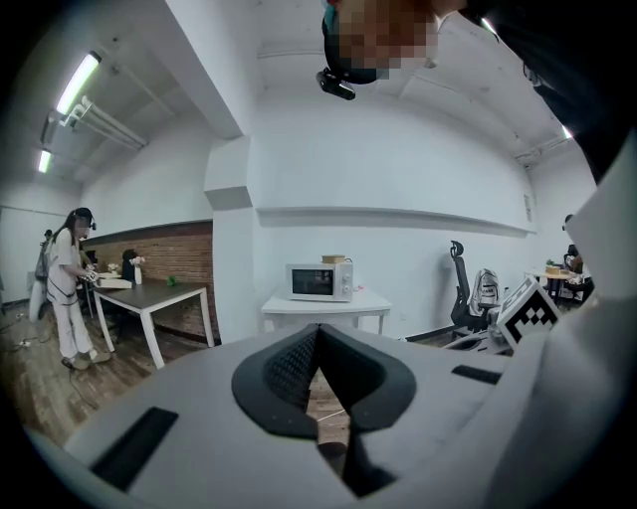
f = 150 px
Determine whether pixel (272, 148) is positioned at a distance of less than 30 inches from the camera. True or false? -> false
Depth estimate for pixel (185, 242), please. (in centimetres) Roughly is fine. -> 140 centimetres
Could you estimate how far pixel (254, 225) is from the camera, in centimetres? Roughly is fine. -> 125 centimetres
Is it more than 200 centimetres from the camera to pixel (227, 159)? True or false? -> false
